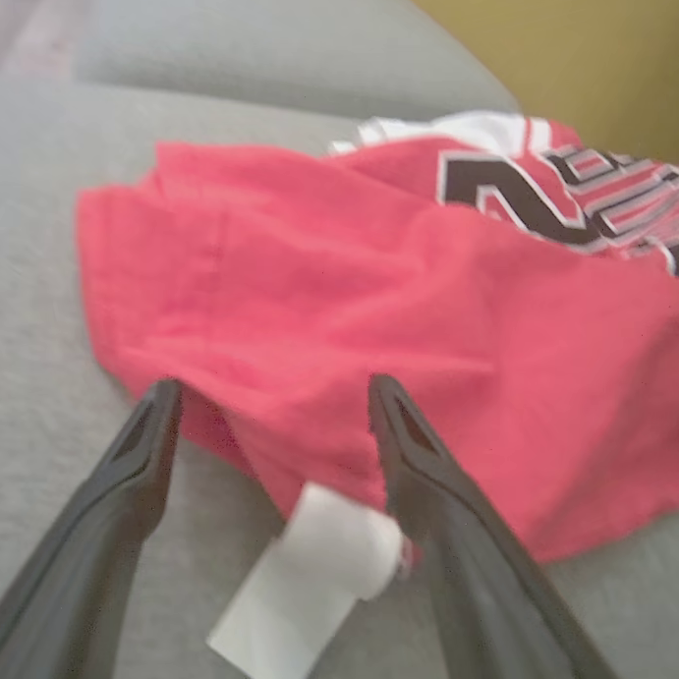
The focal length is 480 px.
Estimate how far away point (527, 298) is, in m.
0.177
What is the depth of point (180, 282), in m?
0.162
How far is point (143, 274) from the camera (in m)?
0.161
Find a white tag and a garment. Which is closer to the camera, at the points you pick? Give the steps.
White tag: at (283, 627), depth: about 12.7 cm
Garment: at (593, 352), depth: about 15.6 cm
Comparison: 12.7 < 15.6
Closer to the camera: white tag
